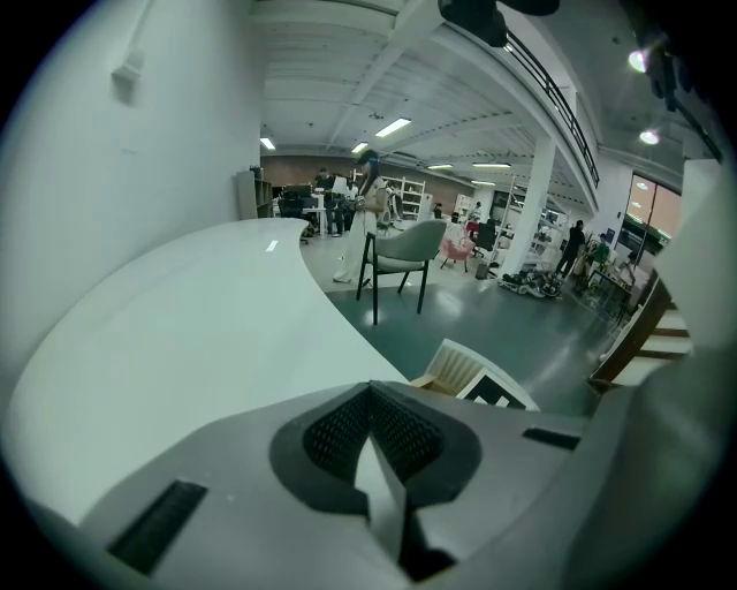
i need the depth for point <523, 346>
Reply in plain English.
It's roughly 1.20 meters from the lens.
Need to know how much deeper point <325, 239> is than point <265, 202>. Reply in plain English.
Depth difference is 2.58 meters.
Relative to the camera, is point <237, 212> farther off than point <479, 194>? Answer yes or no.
no
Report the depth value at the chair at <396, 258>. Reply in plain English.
Somewhere near 1.04 meters.
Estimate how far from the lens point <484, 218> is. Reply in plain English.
Looks like 5.03 meters.
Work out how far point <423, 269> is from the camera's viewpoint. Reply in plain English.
It's 1.31 meters away.
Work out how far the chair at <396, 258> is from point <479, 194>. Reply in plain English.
About 6.47 meters, straight-line.
